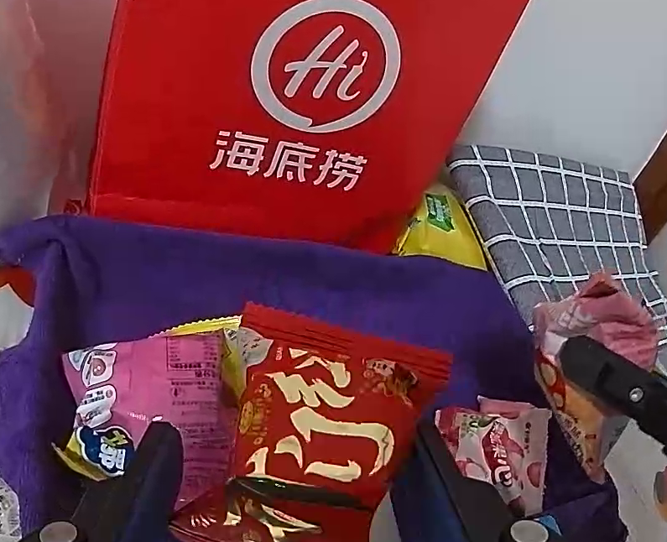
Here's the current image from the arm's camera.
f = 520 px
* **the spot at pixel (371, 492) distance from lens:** 106 millimeters
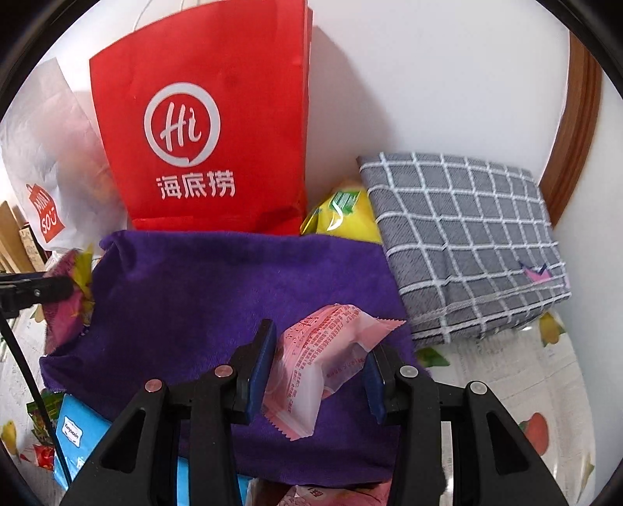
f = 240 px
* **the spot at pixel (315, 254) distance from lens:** 239 millimeters
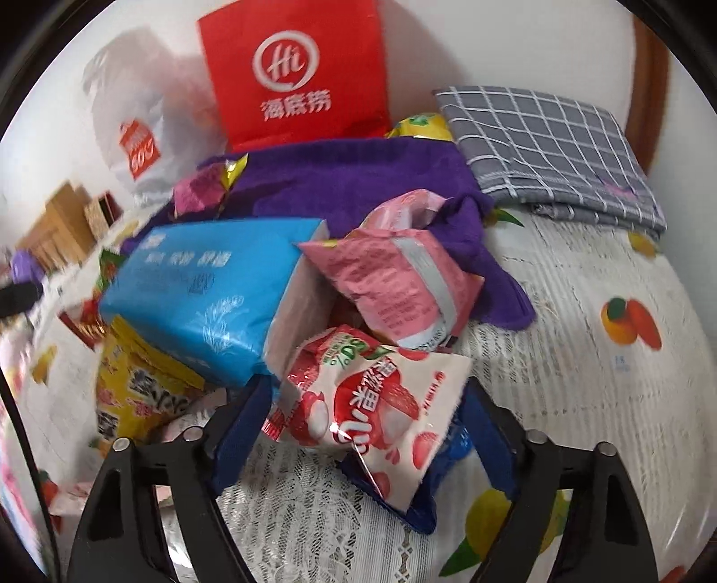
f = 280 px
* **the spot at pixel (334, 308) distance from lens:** 168 millimeters
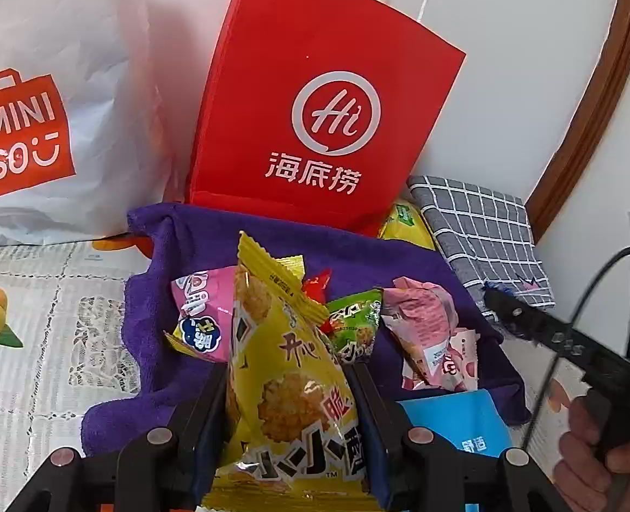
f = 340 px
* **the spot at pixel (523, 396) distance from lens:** 270 millimeters
